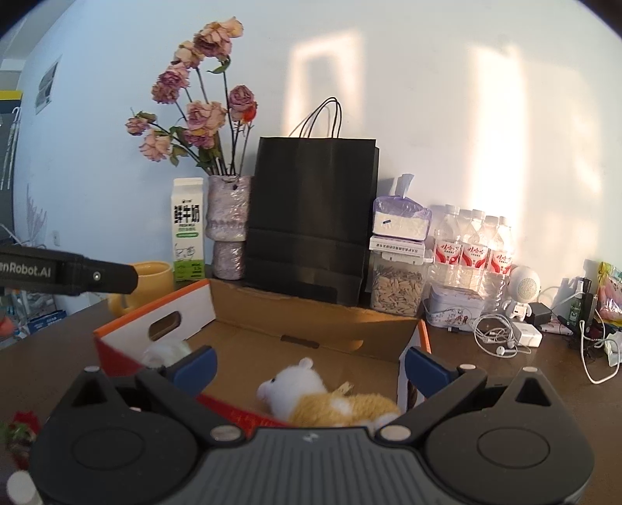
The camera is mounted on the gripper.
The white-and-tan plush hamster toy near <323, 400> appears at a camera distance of 220 mm.
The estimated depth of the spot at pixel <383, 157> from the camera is 585 mm.
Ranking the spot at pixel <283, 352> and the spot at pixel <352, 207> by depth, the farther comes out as the spot at pixel <352, 207>.
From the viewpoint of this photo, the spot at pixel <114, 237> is 924 mm away.
